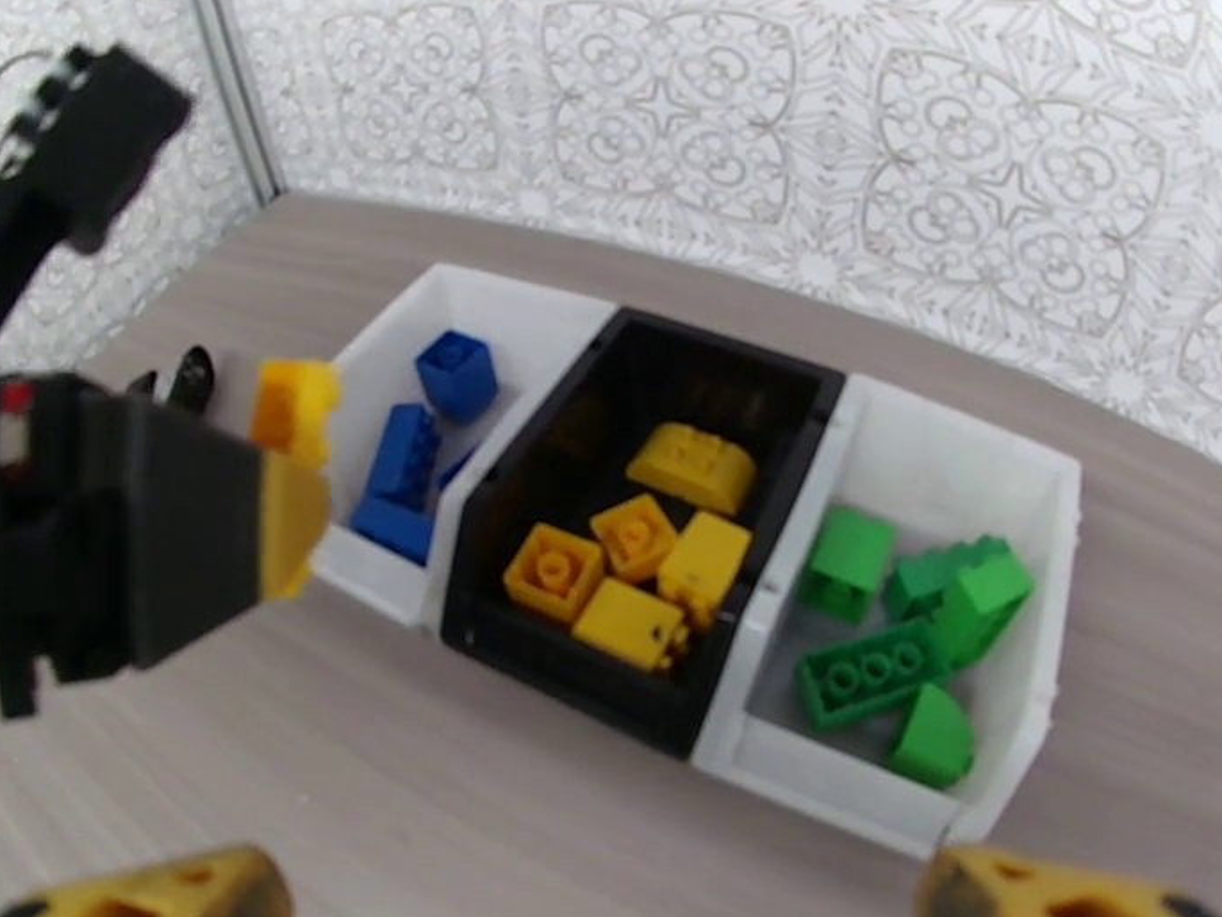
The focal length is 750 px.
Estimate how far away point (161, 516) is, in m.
0.14
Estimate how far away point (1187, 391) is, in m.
0.39
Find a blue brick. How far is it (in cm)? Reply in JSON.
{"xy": [455, 366], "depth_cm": 41.1}
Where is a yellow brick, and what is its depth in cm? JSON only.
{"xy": [698, 573], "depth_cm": 32.5}
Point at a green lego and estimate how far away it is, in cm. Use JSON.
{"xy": [851, 550], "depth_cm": 32.4}
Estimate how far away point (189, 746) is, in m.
0.32
